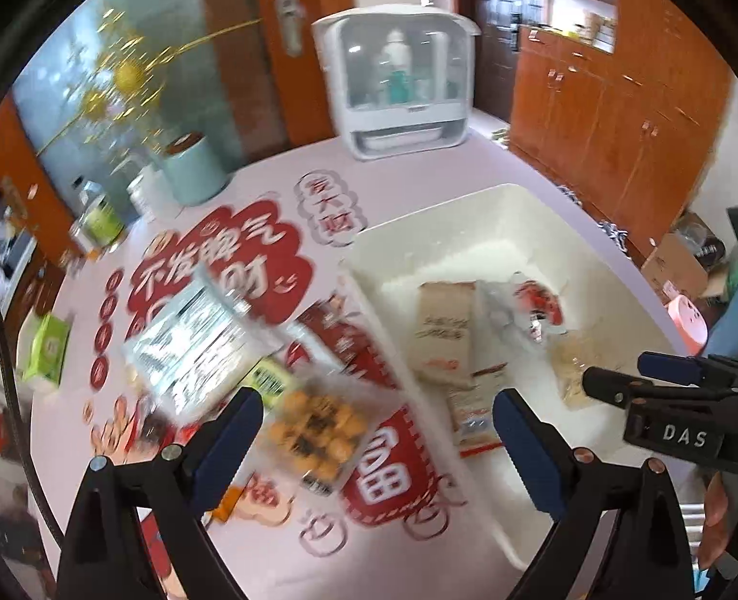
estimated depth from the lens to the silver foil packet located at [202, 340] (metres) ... 0.26
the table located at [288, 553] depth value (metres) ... 0.19
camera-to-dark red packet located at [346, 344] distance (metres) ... 0.29
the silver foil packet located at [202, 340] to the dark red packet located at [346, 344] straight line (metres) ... 0.15
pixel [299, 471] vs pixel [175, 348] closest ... pixel [299, 471]
